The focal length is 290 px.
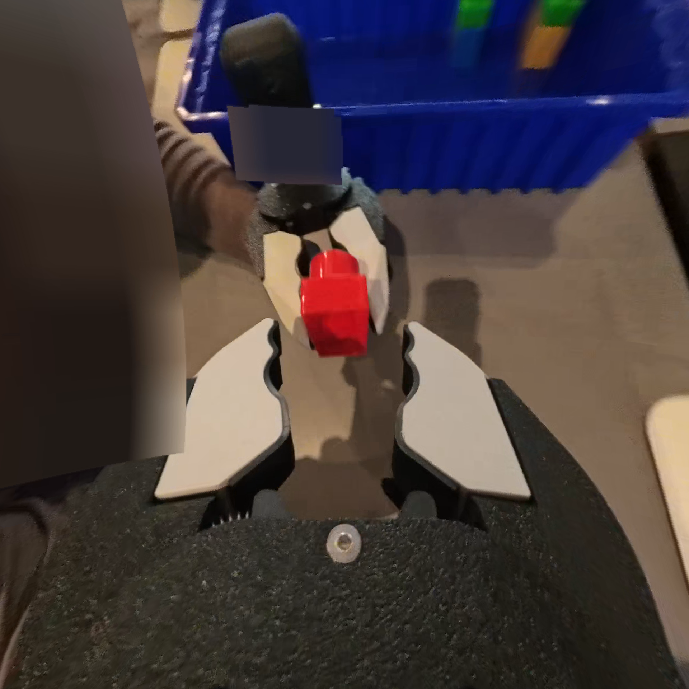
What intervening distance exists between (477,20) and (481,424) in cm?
45.0

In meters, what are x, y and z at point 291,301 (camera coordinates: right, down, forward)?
(-0.032, -0.026, 0.175)

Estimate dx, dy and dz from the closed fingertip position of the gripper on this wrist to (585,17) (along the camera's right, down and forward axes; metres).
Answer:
(0.268, -0.353, 0.178)

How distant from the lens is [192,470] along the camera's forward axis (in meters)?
0.06

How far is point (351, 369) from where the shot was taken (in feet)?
0.95

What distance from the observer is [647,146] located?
318 millimetres

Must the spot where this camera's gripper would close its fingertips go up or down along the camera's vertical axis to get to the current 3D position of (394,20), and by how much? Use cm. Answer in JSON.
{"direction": "up", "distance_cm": 40.2}

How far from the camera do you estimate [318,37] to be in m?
0.39

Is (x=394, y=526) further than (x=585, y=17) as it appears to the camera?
No

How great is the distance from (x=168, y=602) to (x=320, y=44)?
0.57 m

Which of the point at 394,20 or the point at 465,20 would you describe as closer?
the point at 465,20

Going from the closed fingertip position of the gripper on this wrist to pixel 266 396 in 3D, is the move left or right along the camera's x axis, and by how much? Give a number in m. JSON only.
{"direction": "left", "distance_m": 0.022}

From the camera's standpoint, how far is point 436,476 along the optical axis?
64 millimetres

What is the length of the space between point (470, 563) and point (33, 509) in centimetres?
42.5

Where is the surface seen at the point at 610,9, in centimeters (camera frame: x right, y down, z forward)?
(26.4, -33.1, 28.6)

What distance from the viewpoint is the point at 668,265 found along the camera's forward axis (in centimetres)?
28.0

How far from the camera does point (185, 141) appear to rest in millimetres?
298

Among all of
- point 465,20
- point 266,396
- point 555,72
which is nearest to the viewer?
point 266,396

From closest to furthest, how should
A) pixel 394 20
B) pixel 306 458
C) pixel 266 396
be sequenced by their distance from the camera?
pixel 266 396
pixel 306 458
pixel 394 20

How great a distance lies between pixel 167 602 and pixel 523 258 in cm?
35.3

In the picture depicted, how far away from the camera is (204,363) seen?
0.30m

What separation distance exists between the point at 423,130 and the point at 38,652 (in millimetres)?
332

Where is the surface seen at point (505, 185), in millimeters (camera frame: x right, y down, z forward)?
(173, -171, 311)

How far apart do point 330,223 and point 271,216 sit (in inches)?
1.70

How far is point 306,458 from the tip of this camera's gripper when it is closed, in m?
0.18

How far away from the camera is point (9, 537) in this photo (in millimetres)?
260

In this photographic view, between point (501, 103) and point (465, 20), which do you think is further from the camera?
point (465, 20)
